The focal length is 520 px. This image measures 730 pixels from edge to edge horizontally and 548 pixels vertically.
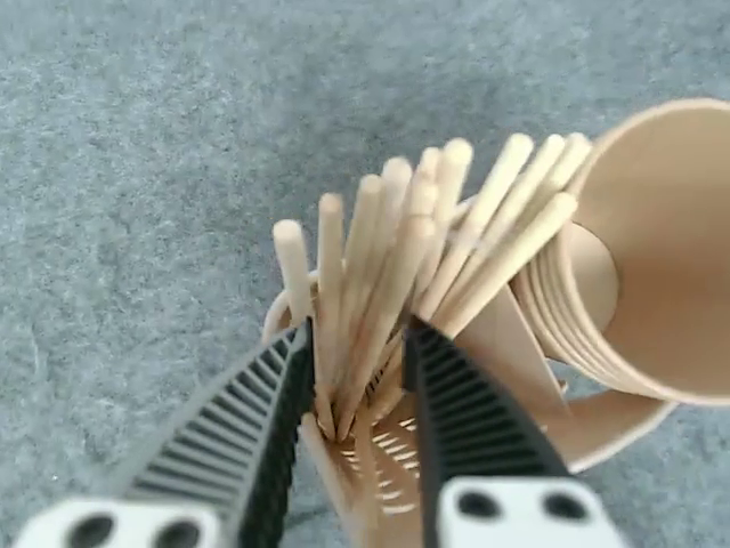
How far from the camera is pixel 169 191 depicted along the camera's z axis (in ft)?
0.944

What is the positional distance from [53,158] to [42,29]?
71mm

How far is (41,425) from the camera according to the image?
264 mm

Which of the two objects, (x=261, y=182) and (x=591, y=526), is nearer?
(x=591, y=526)

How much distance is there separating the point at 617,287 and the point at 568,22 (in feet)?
0.618

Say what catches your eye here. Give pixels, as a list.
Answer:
- wooden chopsticks [376,250]

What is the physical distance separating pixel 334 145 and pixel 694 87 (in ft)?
0.767

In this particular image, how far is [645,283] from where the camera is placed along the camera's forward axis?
216mm

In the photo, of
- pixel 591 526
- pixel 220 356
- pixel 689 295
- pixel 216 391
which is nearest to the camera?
pixel 591 526

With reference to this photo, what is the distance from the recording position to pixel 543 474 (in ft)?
0.270

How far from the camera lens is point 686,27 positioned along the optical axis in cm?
33.7

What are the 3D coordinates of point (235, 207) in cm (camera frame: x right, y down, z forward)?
(-6.7, -3.4, 29.1)

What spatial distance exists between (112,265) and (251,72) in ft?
0.438

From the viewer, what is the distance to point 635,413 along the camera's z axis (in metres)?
0.164

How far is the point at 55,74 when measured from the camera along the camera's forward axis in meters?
0.282

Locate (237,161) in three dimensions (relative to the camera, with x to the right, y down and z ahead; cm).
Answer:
(-6.6, -6.0, 29.5)

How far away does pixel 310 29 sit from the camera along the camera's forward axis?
0.306 m

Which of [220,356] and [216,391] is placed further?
[220,356]
